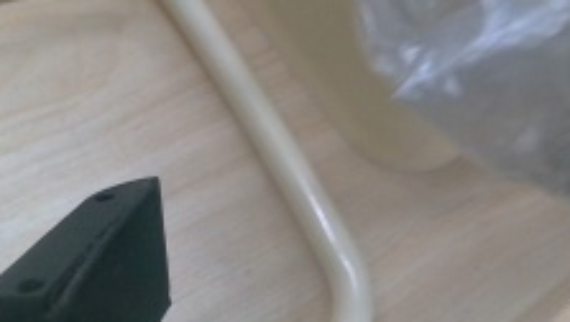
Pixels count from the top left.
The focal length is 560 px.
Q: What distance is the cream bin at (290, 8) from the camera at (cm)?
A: roughly 18.2 cm
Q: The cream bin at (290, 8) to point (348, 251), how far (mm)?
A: roughly 80 mm
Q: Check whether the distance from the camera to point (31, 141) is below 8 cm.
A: nope
